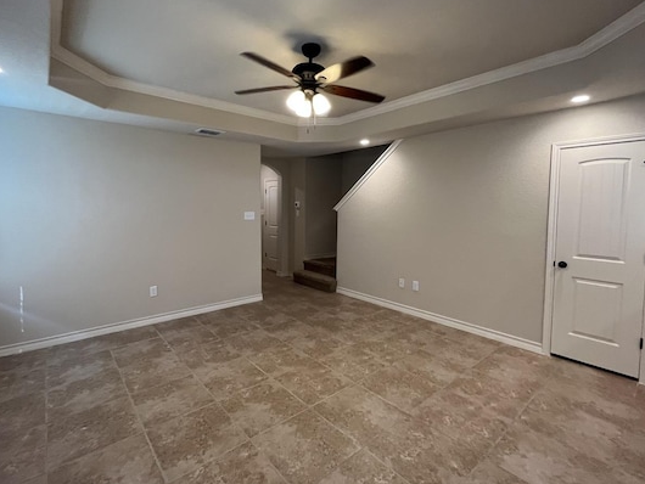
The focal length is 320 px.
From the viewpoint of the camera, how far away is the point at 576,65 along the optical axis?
2.53 metres

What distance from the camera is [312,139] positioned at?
14.8ft

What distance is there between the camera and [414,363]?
313 centimetres

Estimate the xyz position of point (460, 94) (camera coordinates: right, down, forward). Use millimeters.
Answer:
(1381, -1505, 3191)

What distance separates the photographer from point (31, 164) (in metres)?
2.93

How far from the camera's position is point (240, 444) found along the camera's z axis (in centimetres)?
203

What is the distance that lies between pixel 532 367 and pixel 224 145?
4.30m

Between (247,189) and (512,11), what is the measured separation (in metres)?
3.54

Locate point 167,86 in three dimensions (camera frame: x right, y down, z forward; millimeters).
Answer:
(-1622, -1622, 3097)

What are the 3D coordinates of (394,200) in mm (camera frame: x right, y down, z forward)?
(1010, -616, 4537)

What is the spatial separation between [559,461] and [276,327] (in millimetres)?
2707

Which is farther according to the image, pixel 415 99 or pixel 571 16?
pixel 415 99

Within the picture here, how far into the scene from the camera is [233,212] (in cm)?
449

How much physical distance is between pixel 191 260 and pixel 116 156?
1.56 metres

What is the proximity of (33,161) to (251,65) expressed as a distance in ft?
7.89

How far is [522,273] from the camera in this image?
349cm

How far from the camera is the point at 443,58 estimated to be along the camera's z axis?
8.63 feet

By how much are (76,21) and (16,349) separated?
3.10 m

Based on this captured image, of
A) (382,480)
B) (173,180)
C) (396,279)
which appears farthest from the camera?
(396,279)

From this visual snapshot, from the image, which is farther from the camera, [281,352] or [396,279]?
[396,279]

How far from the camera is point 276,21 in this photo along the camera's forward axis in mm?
2002

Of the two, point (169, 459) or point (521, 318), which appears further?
point (521, 318)

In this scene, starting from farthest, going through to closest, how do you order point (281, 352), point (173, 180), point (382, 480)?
point (173, 180)
point (281, 352)
point (382, 480)
